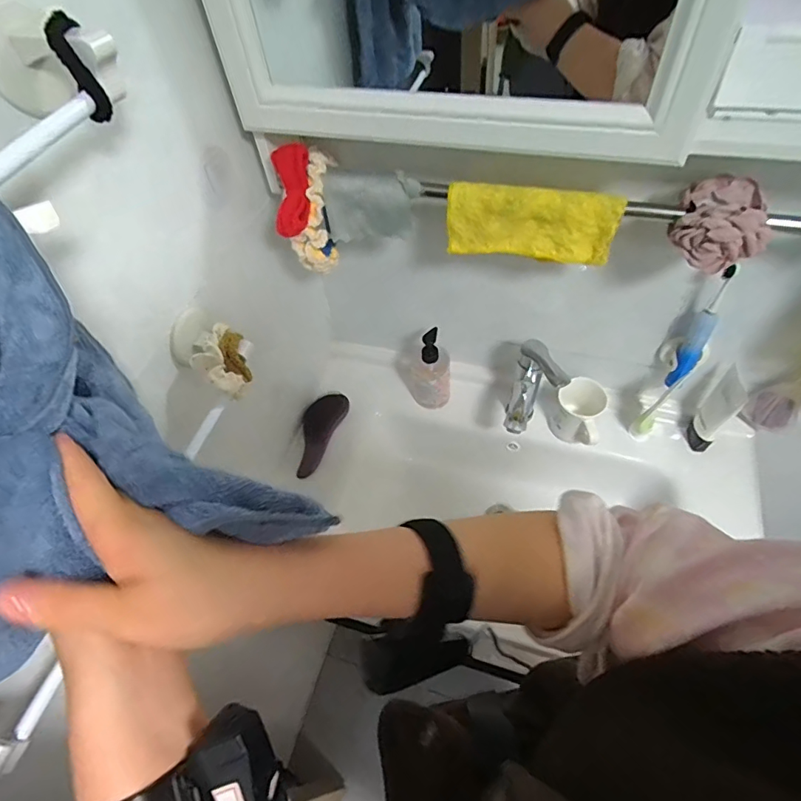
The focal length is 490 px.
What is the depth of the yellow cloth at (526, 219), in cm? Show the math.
Opposite edges: (446, 216), (616, 231)
Actual span ~ 20.7 cm
Span in pixels = sqrt((616 - 446)**2 + (231 - 216)**2) = 171 px
Depth = focal length * actual span / span in pixels = 490 * 20.7 / 171 = 59.3 cm
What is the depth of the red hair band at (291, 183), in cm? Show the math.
Opposite edges: (288, 143), (291, 238)
Actual span ~ 11.6 cm
Span in pixels = sqrt((291 - 288)**2 + (238 - 143)**2) = 95 px
Depth = focal length * actual span / span in pixels = 490 * 11.6 / 95 = 59.8 cm
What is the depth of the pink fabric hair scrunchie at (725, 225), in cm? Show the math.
Opposite edges: (667, 230), (771, 231)
Actual span ~ 11.3 cm
Span in pixels = sqrt((771 - 667)**2 + (231 - 230)**2) = 104 px
Depth = focal length * actual span / span in pixels = 490 * 11.3 / 104 = 53.2 cm
